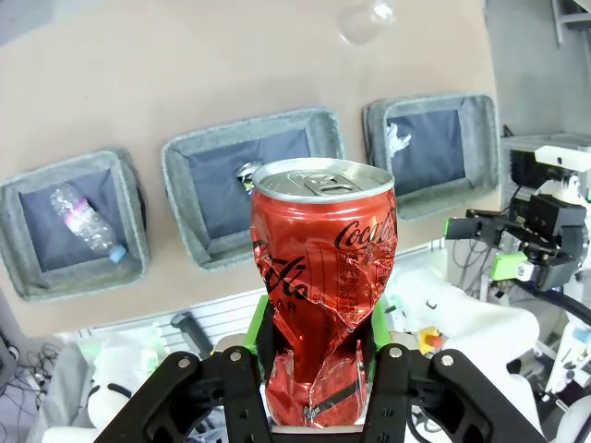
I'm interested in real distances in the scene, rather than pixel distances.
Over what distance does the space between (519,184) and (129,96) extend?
1967 millimetres

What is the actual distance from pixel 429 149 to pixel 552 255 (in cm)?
44.0

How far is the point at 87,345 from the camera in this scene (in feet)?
2.345

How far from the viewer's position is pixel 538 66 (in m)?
1.805

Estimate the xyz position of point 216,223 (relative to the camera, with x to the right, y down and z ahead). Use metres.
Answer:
(-0.148, -0.005, 0.586)

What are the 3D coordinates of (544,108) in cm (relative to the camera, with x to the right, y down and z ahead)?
(182.2, -88.0, 189.9)

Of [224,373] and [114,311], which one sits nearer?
[224,373]

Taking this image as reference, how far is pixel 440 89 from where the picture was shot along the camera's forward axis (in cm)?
63.7

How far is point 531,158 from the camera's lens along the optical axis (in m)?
1.541

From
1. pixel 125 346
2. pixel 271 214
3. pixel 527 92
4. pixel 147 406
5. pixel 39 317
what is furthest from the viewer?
pixel 527 92

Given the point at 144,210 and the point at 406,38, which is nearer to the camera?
the point at 144,210

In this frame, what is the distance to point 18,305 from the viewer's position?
51.8 cm

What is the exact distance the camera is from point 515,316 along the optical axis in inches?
22.60

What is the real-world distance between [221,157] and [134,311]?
1.139ft

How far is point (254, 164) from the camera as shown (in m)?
0.575

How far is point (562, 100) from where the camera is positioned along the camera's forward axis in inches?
76.36

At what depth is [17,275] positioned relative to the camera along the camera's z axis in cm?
45.8

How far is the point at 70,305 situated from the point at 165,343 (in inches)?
11.14

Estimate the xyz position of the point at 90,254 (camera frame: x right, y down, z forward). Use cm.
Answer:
(-39.0, 5.1, 53.8)

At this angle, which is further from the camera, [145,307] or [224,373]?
[145,307]

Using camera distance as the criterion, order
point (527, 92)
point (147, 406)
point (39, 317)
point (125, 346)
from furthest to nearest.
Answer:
point (527, 92)
point (125, 346)
point (39, 317)
point (147, 406)

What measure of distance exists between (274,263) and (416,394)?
67mm

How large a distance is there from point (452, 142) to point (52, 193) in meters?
0.816
